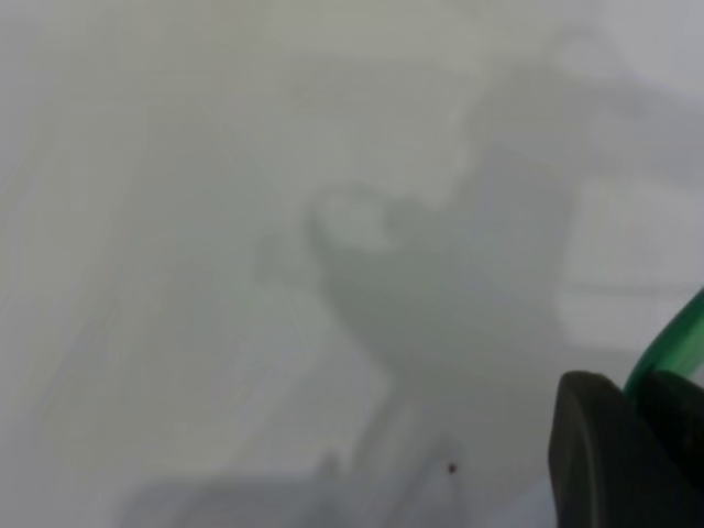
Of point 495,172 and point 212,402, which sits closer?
point 212,402

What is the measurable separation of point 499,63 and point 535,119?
0.04m

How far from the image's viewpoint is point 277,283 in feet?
1.07

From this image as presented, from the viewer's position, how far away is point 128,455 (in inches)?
11.40

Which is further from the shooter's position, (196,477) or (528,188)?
(528,188)

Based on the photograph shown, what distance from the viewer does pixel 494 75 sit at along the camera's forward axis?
1.263 feet

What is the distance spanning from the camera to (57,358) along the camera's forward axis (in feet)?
0.97

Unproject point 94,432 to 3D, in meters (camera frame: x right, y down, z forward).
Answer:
(-0.113, 0.069, 0.290)

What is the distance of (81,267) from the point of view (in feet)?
1.02

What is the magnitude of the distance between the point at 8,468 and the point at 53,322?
0.206 feet

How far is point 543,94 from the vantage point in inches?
15.20

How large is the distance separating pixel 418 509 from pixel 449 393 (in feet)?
0.18

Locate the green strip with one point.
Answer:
(672, 337)

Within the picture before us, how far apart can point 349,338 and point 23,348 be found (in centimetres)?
14.4

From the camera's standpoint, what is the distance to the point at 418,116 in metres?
0.37

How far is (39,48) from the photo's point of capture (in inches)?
13.55

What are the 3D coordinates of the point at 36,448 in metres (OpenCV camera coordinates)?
(-0.135, 0.074, 0.284)

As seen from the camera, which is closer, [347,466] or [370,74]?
[347,466]
